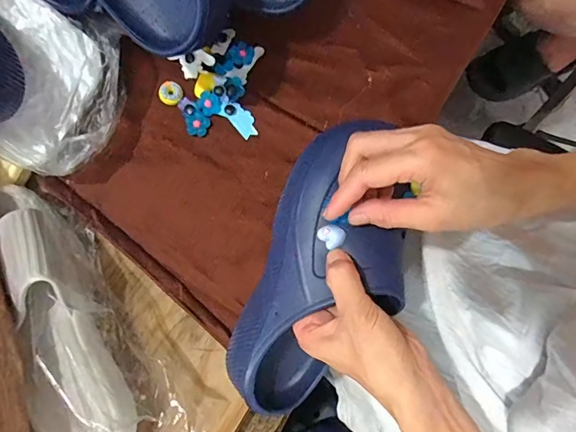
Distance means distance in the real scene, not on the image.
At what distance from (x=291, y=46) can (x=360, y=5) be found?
0.085 metres

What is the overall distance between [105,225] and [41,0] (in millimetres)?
211

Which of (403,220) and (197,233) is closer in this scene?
(403,220)

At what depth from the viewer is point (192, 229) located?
1.413 feet

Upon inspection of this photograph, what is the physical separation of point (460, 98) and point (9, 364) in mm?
1077

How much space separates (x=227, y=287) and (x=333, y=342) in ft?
0.497

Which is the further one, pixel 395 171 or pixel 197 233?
pixel 197 233

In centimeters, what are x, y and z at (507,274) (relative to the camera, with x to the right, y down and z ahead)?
(21.4, 5.7, 41.4)

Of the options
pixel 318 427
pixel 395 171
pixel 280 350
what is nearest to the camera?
pixel 395 171

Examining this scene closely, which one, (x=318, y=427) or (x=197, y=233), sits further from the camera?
(x=318, y=427)

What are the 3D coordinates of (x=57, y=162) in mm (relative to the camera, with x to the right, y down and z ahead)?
(-214, -50, 395)

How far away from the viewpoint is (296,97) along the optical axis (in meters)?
0.441

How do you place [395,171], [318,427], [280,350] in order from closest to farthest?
[395,171], [280,350], [318,427]

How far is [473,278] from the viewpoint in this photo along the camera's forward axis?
433mm

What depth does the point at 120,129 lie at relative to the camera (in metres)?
0.452

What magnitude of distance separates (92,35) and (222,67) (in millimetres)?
123

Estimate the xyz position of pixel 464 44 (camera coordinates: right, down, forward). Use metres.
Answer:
(0.176, -0.172, 0.425)

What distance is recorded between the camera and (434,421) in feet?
0.911

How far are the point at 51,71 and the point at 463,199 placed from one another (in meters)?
0.385

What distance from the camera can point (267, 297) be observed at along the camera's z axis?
0.333 meters

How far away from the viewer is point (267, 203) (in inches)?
16.82

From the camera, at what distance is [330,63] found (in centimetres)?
44.5

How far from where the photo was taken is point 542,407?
0.912ft
